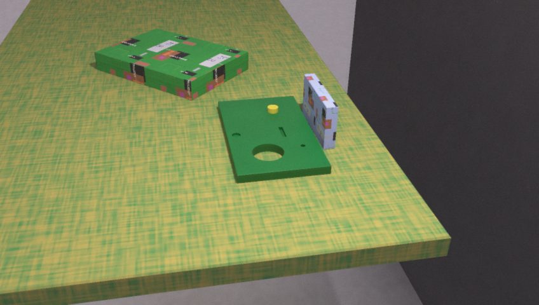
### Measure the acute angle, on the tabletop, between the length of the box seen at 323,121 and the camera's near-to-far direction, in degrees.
13°.

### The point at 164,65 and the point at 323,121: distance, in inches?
12.8 in.

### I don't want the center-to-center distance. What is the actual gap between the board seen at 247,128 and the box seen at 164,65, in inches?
2.0 in.

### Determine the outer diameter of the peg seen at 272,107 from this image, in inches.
0.6 in.

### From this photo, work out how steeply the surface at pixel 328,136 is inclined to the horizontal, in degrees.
90°.

